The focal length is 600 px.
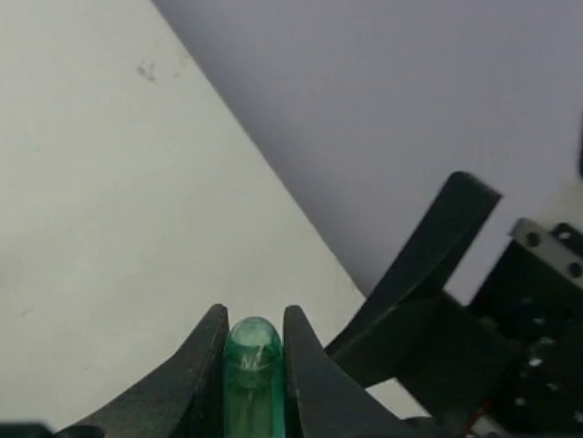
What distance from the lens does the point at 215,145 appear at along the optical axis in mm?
726

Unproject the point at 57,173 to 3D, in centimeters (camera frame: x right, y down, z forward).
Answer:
(-21.2, -4.1, 54.4)

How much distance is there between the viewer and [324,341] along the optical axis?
0.69 m

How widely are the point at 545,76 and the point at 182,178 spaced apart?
404 millimetres

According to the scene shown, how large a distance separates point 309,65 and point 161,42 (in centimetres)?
18.6

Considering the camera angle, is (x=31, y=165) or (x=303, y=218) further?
(x=303, y=218)

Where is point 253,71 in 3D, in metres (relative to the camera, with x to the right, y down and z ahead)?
(-0.050, -0.194, 0.803)

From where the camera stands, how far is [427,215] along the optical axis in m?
0.25

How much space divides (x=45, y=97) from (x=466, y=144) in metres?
0.46

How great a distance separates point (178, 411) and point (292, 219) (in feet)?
2.23

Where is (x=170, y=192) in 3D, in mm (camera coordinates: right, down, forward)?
(-128, -28, 634)

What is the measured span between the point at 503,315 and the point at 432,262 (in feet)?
0.14

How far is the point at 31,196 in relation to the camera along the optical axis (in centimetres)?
51.2

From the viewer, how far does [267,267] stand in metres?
0.68

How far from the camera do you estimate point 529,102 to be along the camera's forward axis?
0.67m

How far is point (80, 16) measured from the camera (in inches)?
26.38

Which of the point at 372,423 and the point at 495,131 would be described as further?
the point at 495,131

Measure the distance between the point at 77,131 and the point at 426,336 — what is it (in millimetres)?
438

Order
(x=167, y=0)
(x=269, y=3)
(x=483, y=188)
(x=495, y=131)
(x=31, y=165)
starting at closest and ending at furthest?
(x=483, y=188) → (x=31, y=165) → (x=495, y=131) → (x=269, y=3) → (x=167, y=0)

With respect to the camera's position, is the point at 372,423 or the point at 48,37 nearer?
the point at 372,423

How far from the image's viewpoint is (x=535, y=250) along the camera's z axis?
239 millimetres

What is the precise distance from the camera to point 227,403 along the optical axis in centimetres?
11.8

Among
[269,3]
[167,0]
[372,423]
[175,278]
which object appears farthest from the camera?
[167,0]
